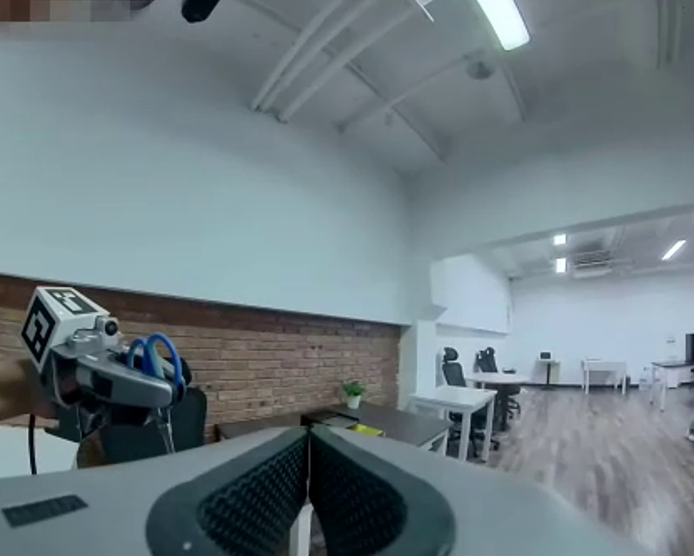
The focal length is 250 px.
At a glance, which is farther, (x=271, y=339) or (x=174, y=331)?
(x=271, y=339)

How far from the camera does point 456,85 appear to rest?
6.005ft

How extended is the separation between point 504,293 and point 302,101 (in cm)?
628.8

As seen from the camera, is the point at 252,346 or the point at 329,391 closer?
the point at 252,346

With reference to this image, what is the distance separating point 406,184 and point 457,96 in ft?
3.539

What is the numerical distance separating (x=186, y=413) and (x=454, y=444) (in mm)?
2878

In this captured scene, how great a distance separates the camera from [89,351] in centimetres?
17.3

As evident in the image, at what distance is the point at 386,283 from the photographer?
220.8 centimetres

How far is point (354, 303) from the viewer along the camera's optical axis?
1870 mm

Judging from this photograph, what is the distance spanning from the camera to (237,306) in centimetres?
125.0

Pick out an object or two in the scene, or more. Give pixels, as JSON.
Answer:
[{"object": "scissors", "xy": [162, 356]}]

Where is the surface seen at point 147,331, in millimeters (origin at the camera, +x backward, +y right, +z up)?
(-971, -953, -243)

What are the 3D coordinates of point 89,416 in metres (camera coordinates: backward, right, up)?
(-0.158, -0.266, -0.141)

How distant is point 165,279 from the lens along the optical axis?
3.219ft

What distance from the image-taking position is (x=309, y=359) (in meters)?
1.654

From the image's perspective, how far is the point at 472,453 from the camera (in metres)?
2.264

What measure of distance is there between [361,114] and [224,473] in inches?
93.98
